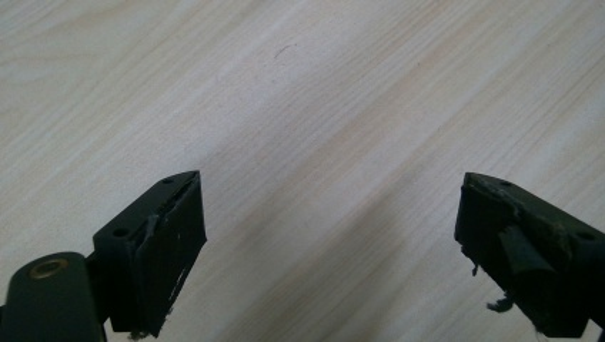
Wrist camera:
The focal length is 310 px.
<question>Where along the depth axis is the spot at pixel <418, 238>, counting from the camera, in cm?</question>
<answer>12.8 cm from the camera.</answer>
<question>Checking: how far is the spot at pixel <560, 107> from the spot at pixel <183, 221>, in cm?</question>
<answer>About 16.6 cm.</answer>
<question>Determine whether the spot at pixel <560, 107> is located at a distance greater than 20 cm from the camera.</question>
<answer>no</answer>
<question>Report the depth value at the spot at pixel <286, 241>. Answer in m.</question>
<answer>Approximately 0.127 m.</answer>
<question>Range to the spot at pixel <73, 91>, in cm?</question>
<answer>I'd estimate 13.8 cm.</answer>
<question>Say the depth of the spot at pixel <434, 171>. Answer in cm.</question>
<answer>Estimated at 13.4 cm.</answer>
